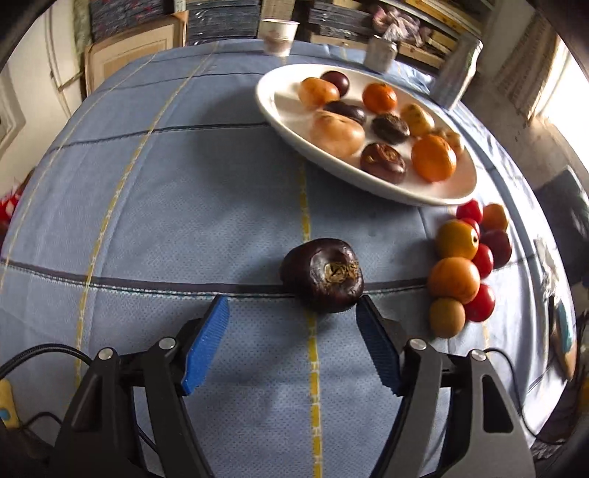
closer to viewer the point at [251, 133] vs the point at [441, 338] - the point at [441, 338]
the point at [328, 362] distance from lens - 4.5in
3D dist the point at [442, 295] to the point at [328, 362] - 3.4in
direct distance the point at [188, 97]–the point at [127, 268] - 9.0in
